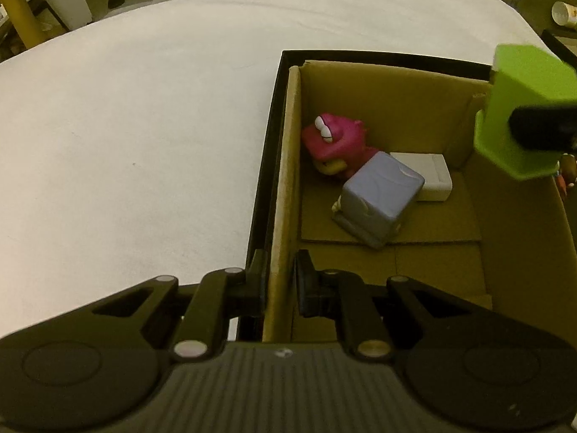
Q1. Of the pink toy and the white sheet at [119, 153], which one is farther from the camera? Use a full sentence.
A1. Of the white sheet and the pink toy, the more remote from the camera is the white sheet.

Q2. Between the cardboard box and the black tray, what's closest to the camera? Use a full sentence.
A2. Between the cardboard box and the black tray, the one that comes first in depth is the cardboard box.

Q3. How much length does the lavender block have in centimetres? Use a full sentence.
A3. The overall length of the lavender block works out to 6.0 centimeters.

Q4. The pink toy at [336, 145] from the black tray at [271, 153], distance in centimetres? Use a full sentence.
A4. Measured in 3D, the distance from the pink toy to the black tray is 7.4 centimeters.

